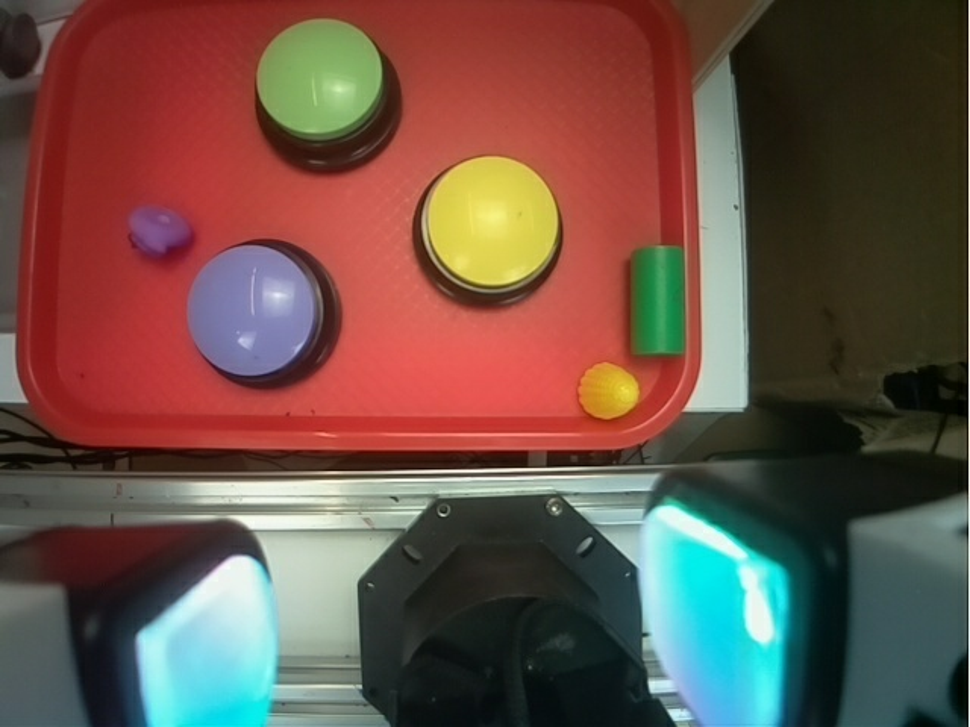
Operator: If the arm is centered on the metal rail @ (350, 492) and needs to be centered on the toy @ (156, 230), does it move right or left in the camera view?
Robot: left
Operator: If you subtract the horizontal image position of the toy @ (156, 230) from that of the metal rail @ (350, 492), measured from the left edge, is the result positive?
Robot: yes
